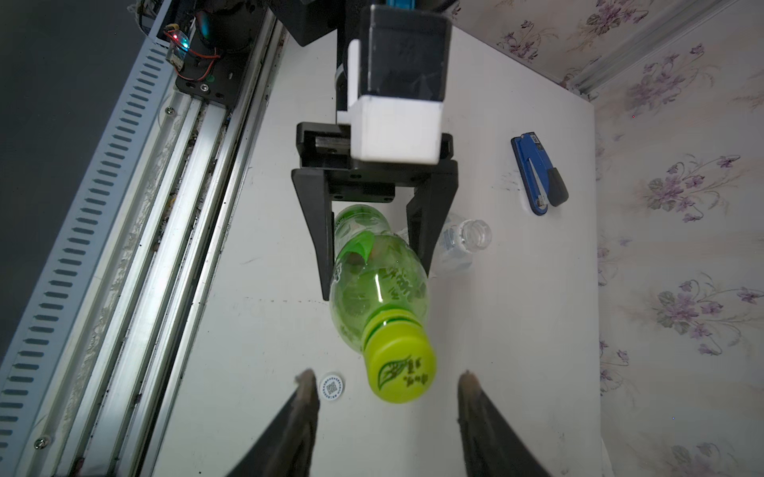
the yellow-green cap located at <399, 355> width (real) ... 2.6 cm
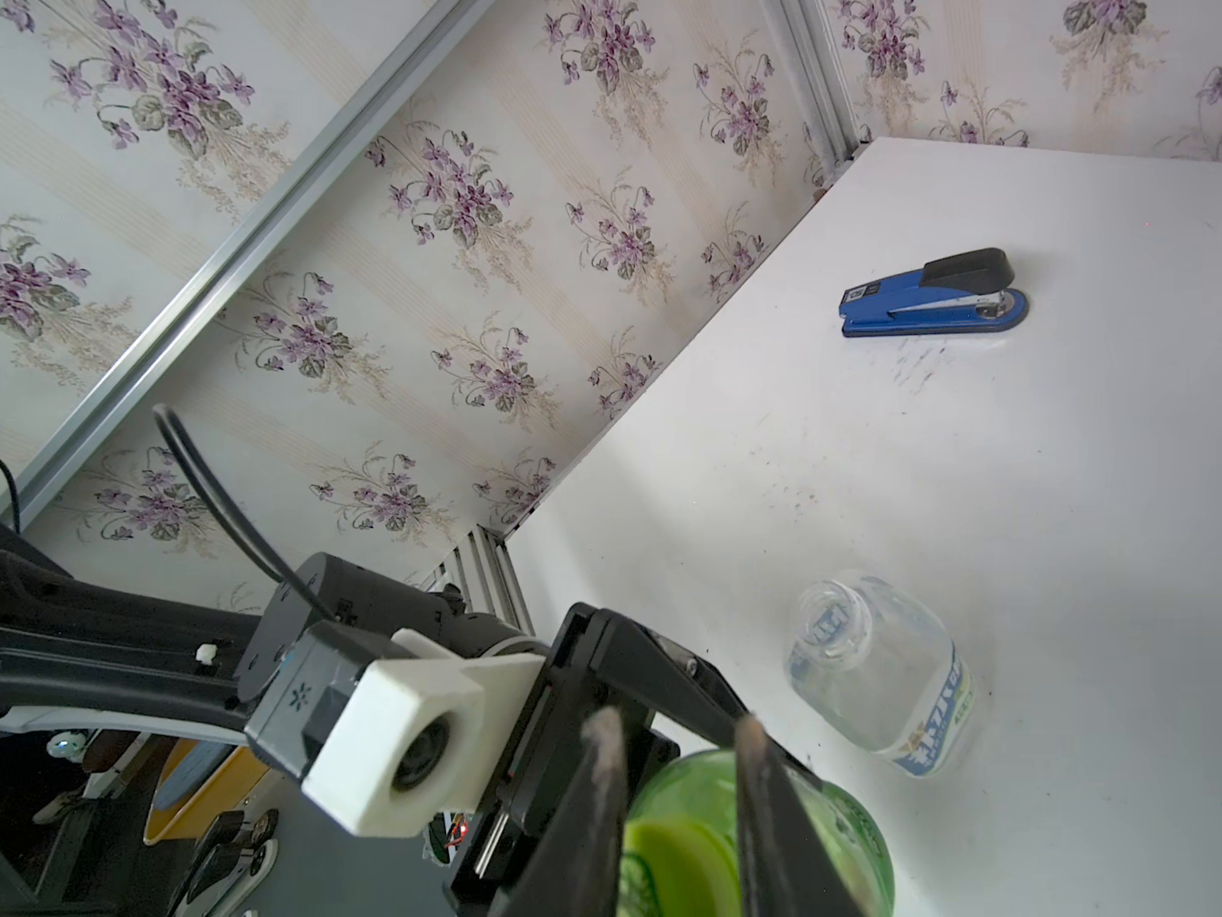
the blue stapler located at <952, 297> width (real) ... 5.8 cm
